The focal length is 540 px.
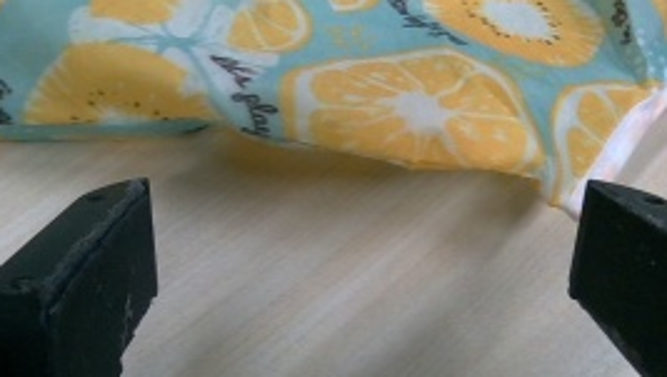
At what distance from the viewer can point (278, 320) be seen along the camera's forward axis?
124 mm

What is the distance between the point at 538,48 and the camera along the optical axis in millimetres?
143

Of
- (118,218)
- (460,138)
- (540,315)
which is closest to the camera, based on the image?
(118,218)

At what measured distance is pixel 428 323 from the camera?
0.415ft

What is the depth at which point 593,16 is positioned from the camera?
149 millimetres

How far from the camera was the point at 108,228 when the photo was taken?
78mm

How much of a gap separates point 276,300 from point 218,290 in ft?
0.045

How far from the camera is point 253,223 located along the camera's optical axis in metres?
0.133

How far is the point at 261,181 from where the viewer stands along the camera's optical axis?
0.138 meters

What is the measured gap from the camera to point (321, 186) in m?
0.139

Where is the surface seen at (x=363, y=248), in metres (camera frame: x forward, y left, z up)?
(0.133, -0.007, -0.014)

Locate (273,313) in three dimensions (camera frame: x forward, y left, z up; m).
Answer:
(0.125, 0.014, -0.029)

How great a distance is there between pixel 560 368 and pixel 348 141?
7.2 cm

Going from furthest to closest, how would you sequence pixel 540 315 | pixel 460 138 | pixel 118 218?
pixel 540 315 → pixel 460 138 → pixel 118 218

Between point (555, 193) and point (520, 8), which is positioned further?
point (520, 8)

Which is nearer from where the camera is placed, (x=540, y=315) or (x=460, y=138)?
(x=460, y=138)

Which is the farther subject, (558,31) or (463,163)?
(558,31)

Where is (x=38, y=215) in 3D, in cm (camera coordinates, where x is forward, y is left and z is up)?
(13.0, 7.2, -0.7)

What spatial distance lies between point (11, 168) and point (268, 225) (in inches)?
2.65

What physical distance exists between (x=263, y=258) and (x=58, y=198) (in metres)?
0.053

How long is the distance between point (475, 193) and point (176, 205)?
0.076 meters

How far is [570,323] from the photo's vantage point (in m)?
0.129
